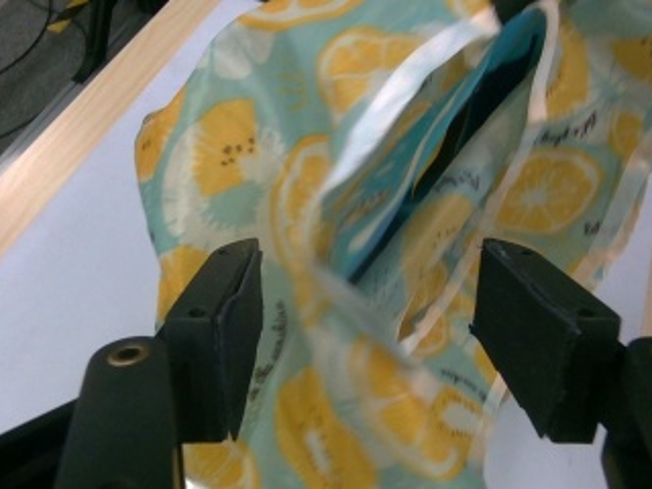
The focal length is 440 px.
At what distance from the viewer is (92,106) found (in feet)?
1.431

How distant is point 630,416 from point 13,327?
391mm

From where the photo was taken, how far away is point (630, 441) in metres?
0.063

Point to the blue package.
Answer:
(496, 92)

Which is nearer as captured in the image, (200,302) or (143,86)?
(200,302)

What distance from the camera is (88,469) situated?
48 millimetres

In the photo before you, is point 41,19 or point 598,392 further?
point 41,19

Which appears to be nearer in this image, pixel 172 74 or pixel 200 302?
pixel 200 302

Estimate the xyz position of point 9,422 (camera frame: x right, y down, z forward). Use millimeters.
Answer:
(-221, 124, 305)

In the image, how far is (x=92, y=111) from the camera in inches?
17.05

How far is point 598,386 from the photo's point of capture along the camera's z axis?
0.069 meters

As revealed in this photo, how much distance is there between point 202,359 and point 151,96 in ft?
1.389

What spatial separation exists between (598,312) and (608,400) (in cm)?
1.4

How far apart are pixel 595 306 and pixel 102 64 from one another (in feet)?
4.732

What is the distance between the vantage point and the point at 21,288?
0.345 meters

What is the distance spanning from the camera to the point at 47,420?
64mm

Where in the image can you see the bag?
(231, 153)

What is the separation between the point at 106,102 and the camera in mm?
437

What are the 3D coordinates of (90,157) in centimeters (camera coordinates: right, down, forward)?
(-21.3, -7.9, 39.9)
